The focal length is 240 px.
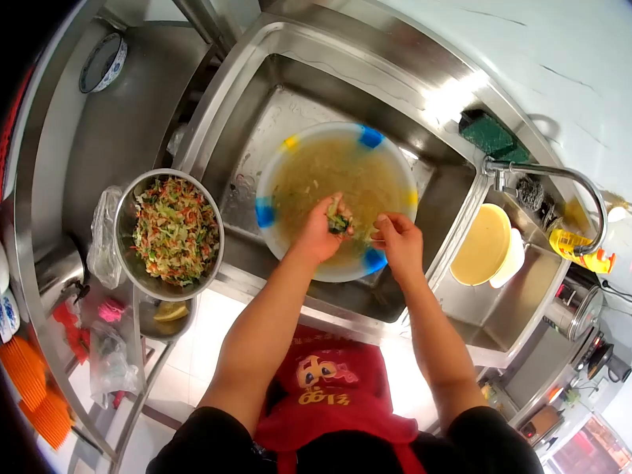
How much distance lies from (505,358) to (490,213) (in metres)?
0.523

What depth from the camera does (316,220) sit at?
0.399 metres

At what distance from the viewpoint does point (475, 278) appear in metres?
0.679

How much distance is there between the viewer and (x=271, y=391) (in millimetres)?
428

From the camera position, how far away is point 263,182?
0.511 metres

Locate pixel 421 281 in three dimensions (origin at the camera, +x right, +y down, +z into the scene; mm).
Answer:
(171, 72, 365)

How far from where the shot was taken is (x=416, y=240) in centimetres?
38.2

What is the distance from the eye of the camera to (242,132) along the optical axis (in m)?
0.540

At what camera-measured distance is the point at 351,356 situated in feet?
1.726

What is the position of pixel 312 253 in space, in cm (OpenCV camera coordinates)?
(-0.6, 2.6, 39.5)

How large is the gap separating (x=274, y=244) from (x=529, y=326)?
893mm

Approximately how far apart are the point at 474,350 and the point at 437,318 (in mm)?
422

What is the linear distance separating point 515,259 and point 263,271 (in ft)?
2.725

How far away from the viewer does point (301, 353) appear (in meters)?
0.533

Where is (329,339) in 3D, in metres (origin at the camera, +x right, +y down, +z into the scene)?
(0.030, 0.268, 0.595)

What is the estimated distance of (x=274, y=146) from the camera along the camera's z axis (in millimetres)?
590
